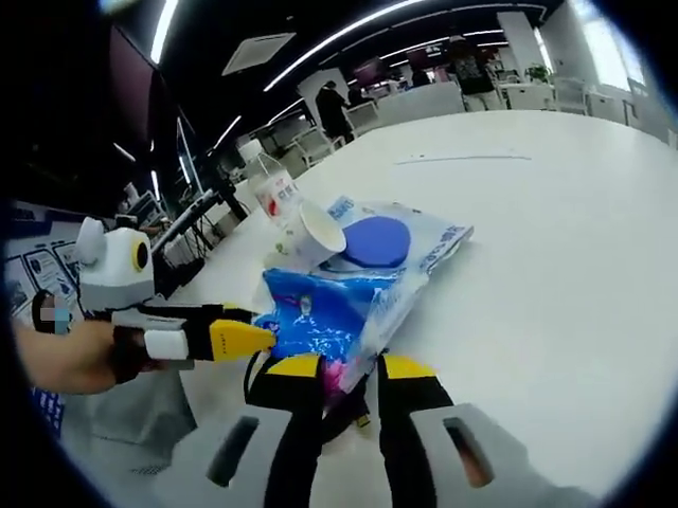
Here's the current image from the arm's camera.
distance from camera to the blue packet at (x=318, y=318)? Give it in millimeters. Approx. 162 mm.
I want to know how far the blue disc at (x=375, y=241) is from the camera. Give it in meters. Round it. Approx. 0.25 m.
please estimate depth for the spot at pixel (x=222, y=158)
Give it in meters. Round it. Approx. 4.47 m.
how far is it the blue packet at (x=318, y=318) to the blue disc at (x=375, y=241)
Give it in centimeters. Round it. Approx. 12 cm.
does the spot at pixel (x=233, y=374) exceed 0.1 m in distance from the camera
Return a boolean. True
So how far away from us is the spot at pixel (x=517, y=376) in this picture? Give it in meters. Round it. Approx. 0.10 m.
